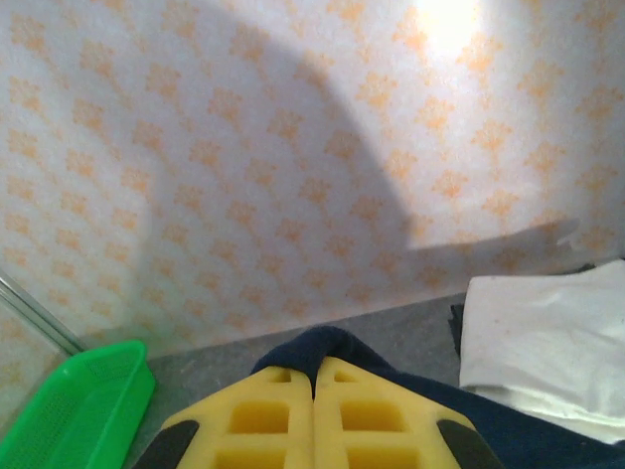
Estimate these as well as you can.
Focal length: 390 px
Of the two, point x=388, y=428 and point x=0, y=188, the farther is point x=0, y=188.
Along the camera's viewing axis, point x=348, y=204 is 662 mm out.
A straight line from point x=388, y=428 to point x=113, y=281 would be 870 mm long.
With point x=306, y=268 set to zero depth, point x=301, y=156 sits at -139 mm.
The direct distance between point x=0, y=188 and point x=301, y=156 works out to 553 mm.
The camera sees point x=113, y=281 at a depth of 822 mm.
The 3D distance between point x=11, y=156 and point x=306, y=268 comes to 547 mm.
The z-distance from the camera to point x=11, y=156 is 656 mm.
